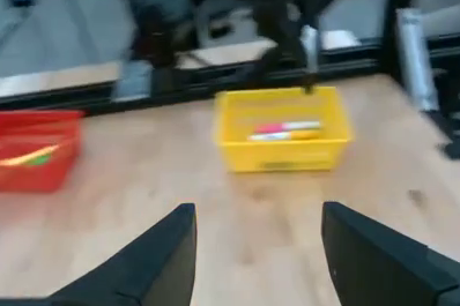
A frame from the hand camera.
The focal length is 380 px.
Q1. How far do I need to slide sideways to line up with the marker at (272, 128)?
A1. Right: 0.060 metres.

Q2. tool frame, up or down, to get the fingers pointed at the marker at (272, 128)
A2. Down.

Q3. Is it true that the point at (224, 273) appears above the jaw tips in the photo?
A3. No.

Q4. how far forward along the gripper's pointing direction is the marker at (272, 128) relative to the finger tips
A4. Roughly 0.402 metres.

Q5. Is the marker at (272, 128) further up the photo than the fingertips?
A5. Yes.

